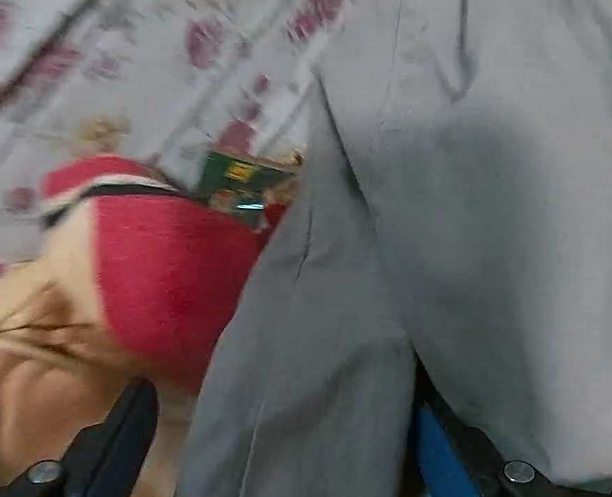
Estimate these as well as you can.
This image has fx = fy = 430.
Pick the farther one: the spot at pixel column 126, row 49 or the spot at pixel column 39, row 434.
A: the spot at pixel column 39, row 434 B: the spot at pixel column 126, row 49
B
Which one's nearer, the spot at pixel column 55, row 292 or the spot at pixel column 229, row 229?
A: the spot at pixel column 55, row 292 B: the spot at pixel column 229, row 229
B
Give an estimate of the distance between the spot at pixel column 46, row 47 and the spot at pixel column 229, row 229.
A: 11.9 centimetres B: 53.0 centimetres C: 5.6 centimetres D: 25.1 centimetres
A
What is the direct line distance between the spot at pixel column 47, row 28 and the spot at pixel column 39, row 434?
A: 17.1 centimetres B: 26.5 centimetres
A
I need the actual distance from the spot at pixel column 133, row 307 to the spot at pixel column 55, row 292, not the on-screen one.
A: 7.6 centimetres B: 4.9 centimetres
A
